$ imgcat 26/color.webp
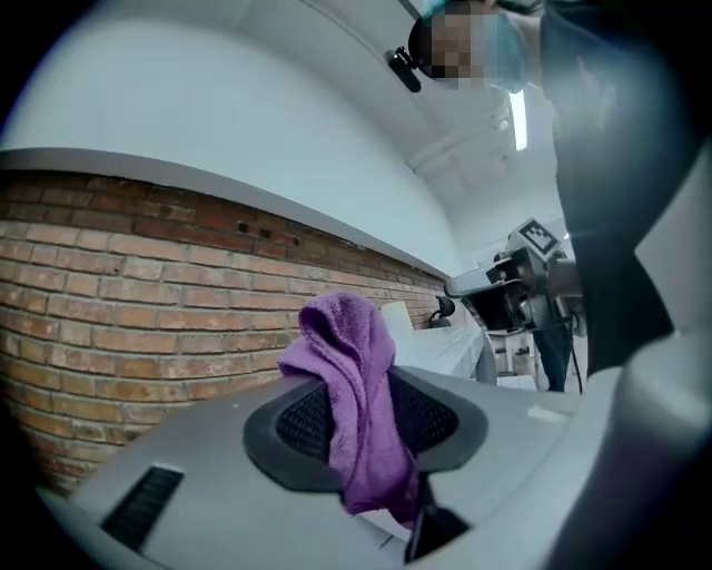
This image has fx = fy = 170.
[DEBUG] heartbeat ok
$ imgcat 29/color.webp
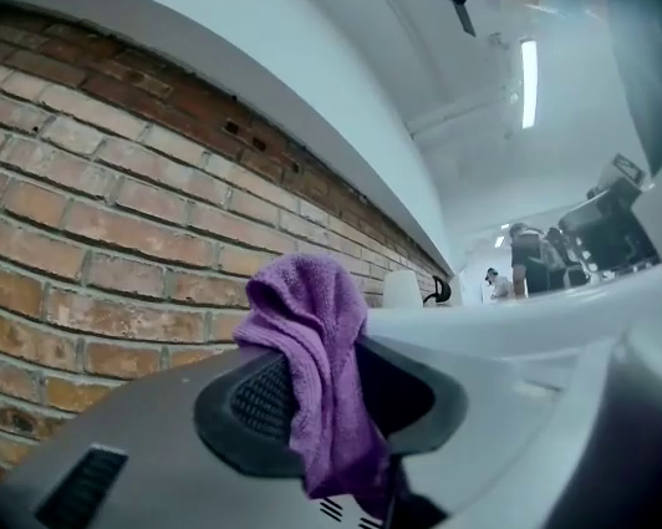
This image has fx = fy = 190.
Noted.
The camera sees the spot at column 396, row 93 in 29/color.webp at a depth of 147.1 centimeters.
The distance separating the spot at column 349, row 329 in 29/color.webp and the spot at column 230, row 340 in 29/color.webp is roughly 27.5 centimeters.
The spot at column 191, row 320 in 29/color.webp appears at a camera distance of 24.3 centimeters.
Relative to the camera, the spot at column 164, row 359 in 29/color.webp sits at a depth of 20.1 centimeters.
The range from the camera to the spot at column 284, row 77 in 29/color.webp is 27.3 centimeters.
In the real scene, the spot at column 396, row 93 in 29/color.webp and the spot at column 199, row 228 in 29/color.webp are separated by 230.4 centimeters, point to point.
